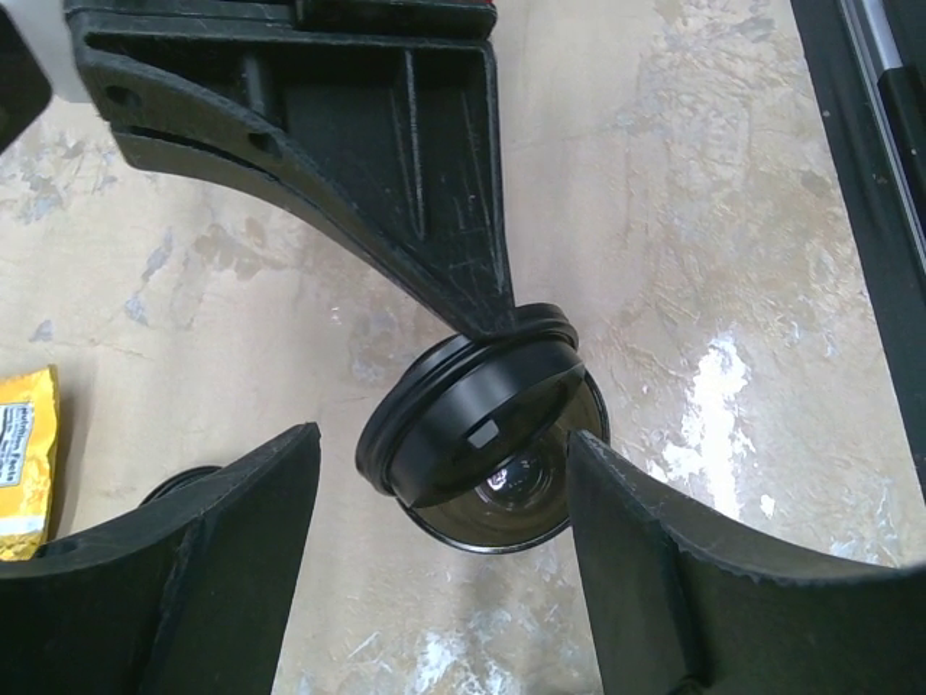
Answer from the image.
Sideways distance, fingertips to the yellow snack bag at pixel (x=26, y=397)? left by 263 millimeters
How far ahead along the tool axis is the yellow snack bag from the TCP? roughly 127 millimeters
